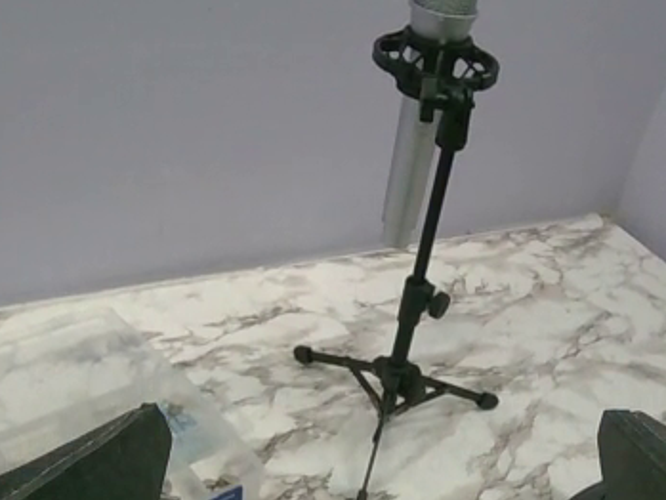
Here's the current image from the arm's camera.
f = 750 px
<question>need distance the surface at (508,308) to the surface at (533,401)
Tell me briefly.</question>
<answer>~0.155 m</answer>
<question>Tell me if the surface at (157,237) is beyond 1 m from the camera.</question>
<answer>no</answer>
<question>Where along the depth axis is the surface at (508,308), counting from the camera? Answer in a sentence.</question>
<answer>It's 0.843 m away.</answer>
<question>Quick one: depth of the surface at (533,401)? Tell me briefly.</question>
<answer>0.713 m.</answer>
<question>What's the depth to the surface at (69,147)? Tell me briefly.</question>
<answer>Roughly 0.690 m from the viewpoint.</answer>
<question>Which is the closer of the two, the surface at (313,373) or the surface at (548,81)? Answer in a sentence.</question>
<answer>I'd say the surface at (313,373).</answer>
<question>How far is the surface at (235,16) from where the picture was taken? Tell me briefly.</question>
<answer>Roughly 0.692 m.</answer>
